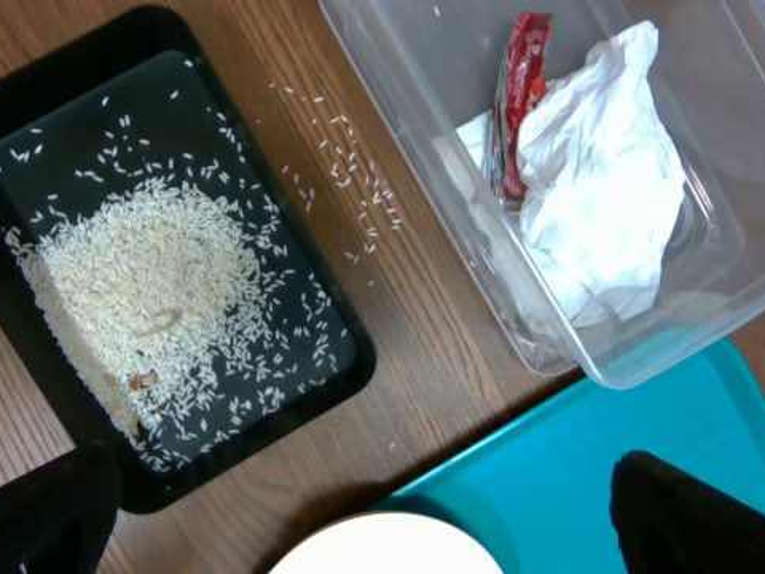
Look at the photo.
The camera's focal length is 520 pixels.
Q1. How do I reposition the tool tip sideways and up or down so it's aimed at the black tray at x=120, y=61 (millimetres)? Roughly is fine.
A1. left by 164, then up by 58

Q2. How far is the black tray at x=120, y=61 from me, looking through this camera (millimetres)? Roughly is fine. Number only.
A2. 338

